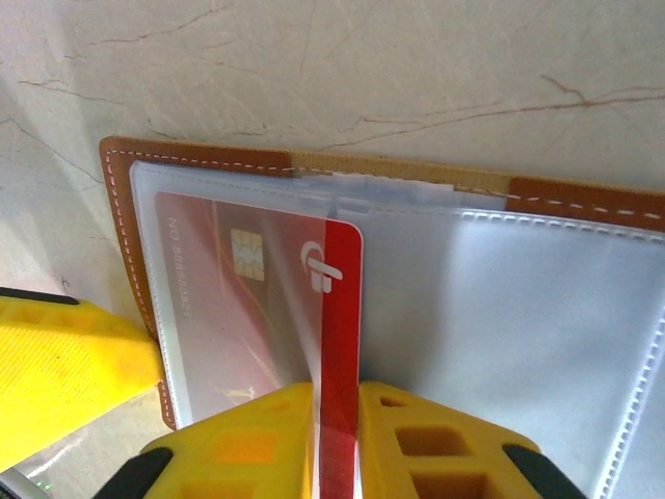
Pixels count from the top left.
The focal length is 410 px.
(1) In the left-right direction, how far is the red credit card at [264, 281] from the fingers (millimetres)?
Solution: 16 millimetres to the left
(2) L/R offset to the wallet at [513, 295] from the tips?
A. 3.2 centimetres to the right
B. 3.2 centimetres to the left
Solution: A.
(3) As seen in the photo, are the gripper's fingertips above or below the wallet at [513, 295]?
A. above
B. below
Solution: B.
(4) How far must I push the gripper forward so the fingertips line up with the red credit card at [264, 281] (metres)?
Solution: 0.014 metres
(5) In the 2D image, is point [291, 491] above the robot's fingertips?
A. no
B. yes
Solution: A.
